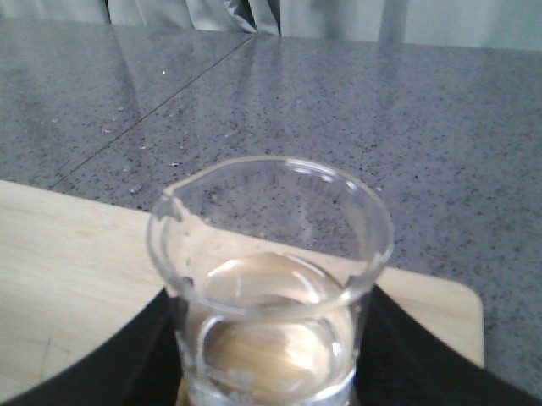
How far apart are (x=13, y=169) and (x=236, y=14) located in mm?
296

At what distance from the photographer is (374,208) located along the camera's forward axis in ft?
0.70

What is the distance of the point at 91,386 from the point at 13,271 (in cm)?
11.4

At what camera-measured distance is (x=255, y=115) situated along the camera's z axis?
29.7cm

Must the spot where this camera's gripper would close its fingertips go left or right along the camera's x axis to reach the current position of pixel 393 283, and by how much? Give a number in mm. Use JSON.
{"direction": "right", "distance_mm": 40}

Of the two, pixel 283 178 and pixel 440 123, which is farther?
pixel 440 123

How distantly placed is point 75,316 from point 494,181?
205 millimetres

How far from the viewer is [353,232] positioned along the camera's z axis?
0.17 metres

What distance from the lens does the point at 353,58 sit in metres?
0.39

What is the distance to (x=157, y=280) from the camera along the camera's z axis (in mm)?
150

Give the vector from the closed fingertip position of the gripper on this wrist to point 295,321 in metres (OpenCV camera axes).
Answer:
(0.004, -0.004, -0.028)

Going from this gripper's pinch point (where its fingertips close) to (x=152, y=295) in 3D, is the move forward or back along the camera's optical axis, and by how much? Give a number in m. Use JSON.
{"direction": "forward", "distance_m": 0.027}

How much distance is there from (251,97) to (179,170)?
10.9 cm

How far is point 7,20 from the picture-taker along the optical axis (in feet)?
1.80

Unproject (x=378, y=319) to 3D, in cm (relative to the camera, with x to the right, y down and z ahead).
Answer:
(2.2, 2.7, 8.9)

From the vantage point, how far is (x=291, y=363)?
3.64 inches

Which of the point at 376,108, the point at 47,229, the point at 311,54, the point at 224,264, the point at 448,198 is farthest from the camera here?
the point at 311,54

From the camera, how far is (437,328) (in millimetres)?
129

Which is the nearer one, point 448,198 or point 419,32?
point 448,198

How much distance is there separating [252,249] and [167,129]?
7.52 inches

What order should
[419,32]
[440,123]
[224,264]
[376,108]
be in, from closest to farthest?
[224,264]
[440,123]
[376,108]
[419,32]

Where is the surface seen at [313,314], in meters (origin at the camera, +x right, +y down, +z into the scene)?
(0.008, 0.025, 0.085)

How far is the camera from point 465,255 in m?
0.18

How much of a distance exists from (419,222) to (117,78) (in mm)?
287

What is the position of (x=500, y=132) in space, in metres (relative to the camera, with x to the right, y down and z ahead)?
(0.142, -0.039, 0.263)

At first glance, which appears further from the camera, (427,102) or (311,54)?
(311,54)

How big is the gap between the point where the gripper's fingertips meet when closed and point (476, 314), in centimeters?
6.5
